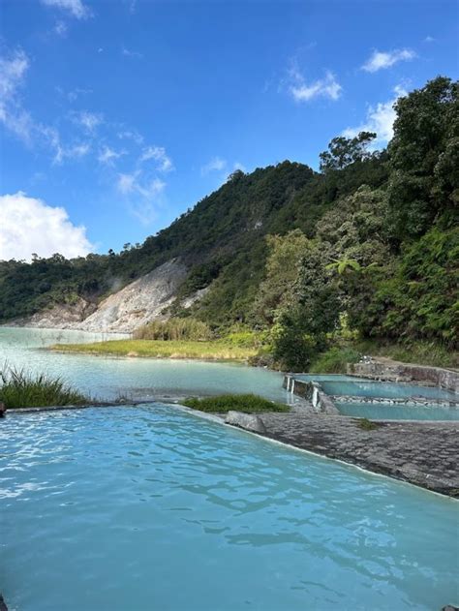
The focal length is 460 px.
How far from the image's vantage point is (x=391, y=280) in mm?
21906

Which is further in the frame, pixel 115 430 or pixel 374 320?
pixel 374 320

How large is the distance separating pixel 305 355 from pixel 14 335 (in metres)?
47.6

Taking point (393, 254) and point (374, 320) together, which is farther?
point (393, 254)

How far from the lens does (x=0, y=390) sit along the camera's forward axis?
980 cm

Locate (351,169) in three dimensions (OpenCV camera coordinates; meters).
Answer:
(14.52, -16.07, 54.50)

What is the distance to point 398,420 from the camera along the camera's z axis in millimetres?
8891

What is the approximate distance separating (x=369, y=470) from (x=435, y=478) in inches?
31.1

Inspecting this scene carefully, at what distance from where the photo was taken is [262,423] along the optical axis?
802 centimetres

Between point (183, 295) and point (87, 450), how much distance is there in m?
67.6

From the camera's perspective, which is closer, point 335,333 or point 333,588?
point 333,588

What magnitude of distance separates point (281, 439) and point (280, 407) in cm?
347

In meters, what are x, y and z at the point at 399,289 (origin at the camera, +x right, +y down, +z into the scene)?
(7.64, -0.74, 20.66)

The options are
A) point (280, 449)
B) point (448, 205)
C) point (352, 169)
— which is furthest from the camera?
point (352, 169)

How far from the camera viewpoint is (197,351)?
1288 inches

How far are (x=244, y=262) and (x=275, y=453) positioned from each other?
203 ft

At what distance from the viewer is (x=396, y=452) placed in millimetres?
6430

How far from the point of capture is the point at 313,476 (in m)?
5.64

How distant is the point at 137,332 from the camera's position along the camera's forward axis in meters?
43.2

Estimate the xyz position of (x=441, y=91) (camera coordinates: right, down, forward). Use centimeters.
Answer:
(1052, -1064, 2286)

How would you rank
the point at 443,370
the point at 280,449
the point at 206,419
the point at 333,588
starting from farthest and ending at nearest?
the point at 443,370 → the point at 206,419 → the point at 280,449 → the point at 333,588

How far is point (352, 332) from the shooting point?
2481cm

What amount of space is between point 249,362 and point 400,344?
10797 mm
